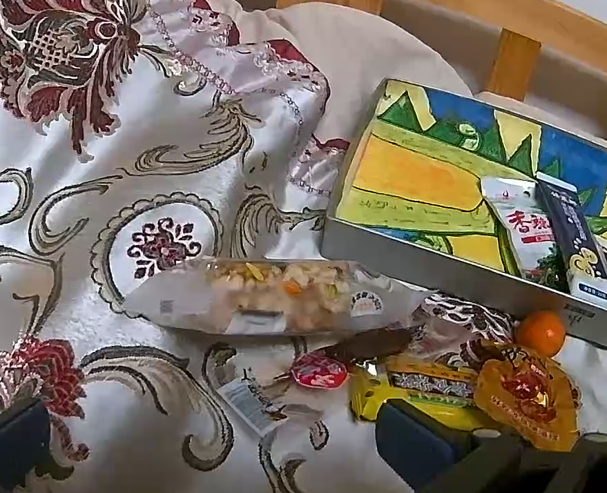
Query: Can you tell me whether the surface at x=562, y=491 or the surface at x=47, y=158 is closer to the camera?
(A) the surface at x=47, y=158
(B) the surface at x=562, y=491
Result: B
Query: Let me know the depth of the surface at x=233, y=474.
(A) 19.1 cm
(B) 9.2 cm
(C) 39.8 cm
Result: A
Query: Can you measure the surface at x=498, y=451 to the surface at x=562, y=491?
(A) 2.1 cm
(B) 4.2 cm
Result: A
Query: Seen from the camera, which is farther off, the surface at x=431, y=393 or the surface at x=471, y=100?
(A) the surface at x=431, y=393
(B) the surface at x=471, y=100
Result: B
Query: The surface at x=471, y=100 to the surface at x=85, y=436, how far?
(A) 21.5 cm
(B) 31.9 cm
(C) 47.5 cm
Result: C
